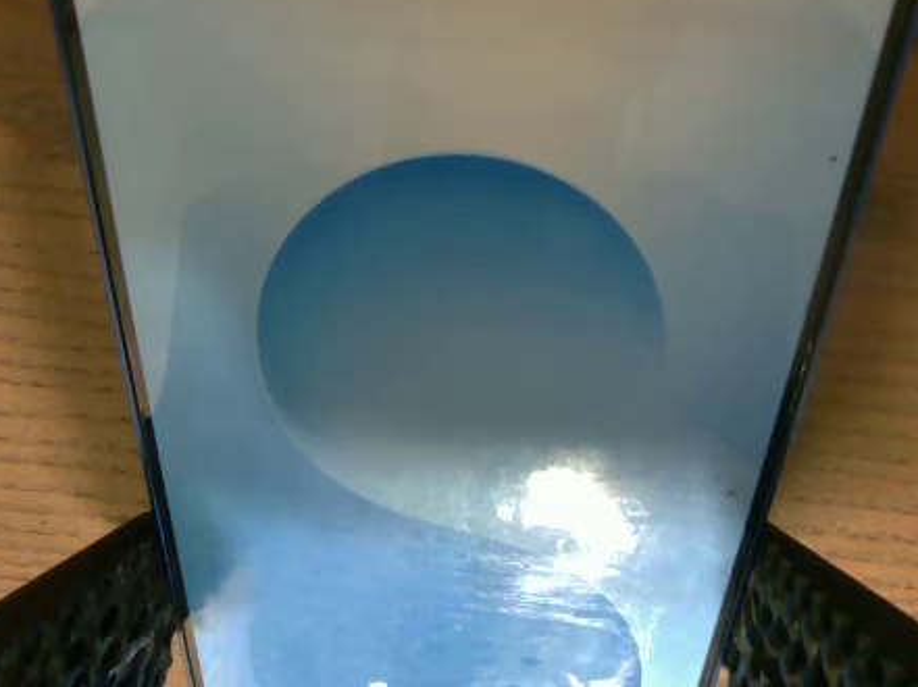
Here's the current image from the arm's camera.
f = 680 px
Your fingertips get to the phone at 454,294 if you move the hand 0.1 cm right, 4.4 cm up and 0.8 cm back.
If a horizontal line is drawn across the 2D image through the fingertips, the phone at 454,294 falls above it.
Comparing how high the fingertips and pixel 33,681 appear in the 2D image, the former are higher.
